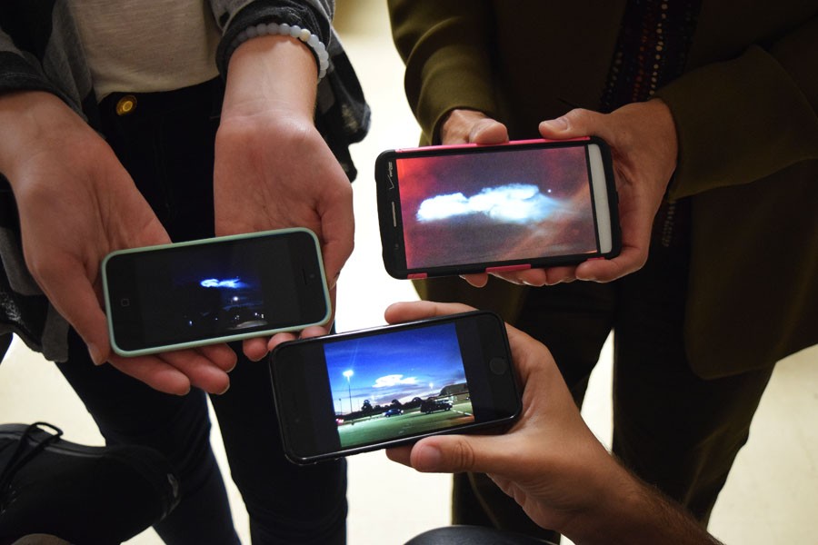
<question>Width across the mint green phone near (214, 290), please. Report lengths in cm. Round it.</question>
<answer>I'd say 6 centimetres.</answer>
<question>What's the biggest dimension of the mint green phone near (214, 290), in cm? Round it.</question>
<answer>It's 13 centimetres long.</answer>
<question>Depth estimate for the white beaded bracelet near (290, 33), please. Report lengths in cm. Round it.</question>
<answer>That's 53 centimetres.</answer>
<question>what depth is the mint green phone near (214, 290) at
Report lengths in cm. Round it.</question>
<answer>The mint green phone near (214, 290) sits about 55 centimetres away.</answer>
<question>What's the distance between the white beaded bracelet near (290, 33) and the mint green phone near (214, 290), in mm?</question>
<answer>About 161 millimetres.</answer>
